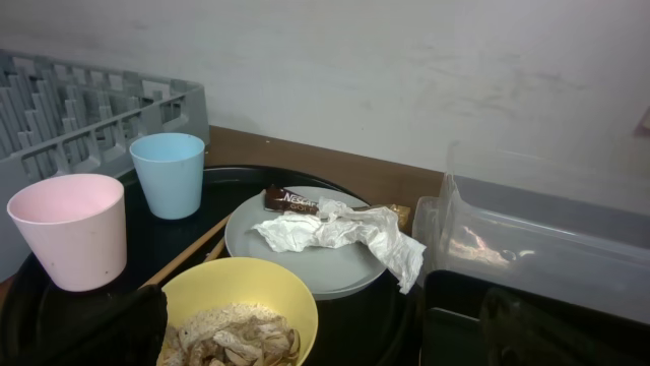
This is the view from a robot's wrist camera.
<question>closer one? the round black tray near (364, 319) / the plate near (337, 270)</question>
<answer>The round black tray</answer>
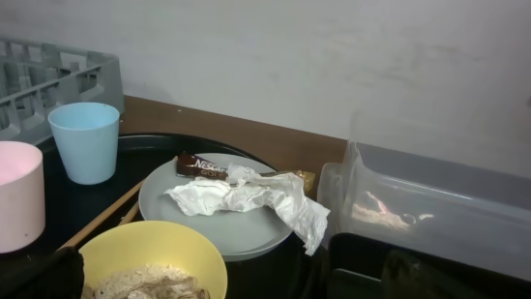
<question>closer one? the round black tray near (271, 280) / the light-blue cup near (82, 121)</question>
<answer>The round black tray</answer>
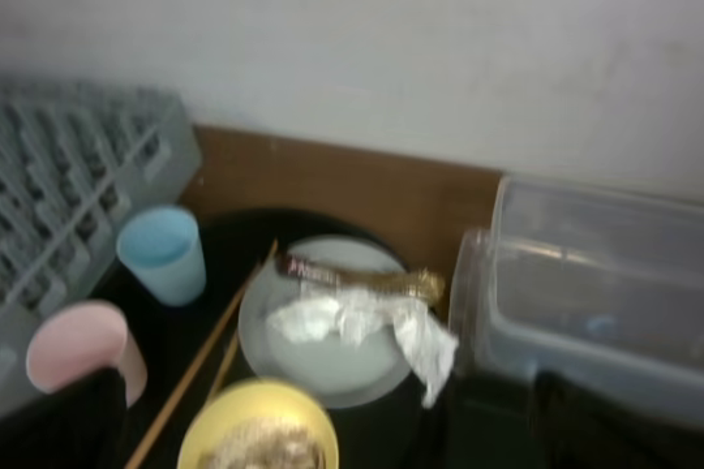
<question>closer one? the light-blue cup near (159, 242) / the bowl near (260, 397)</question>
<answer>The bowl</answer>
